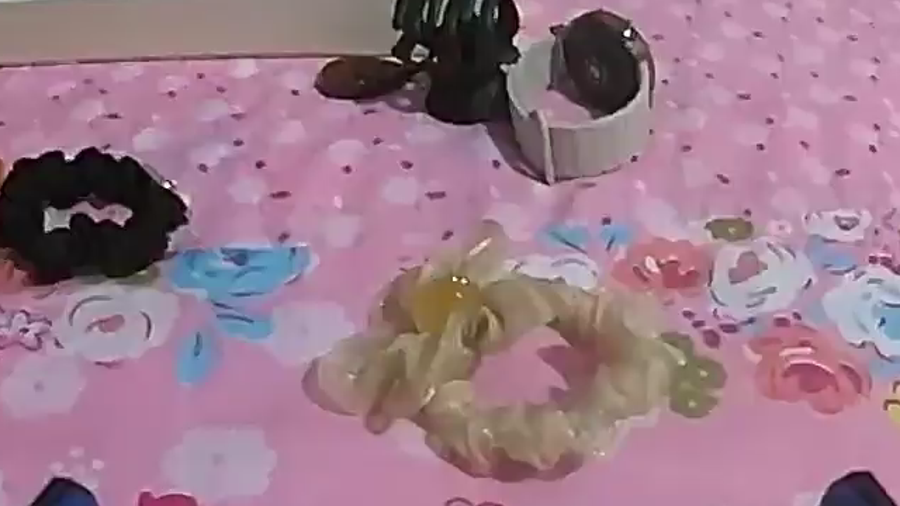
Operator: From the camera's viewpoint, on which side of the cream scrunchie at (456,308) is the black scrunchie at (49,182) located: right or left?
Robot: left
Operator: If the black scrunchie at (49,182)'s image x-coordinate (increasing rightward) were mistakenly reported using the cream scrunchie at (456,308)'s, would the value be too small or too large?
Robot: too large
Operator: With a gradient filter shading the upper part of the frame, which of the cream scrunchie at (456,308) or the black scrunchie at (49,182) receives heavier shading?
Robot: the black scrunchie
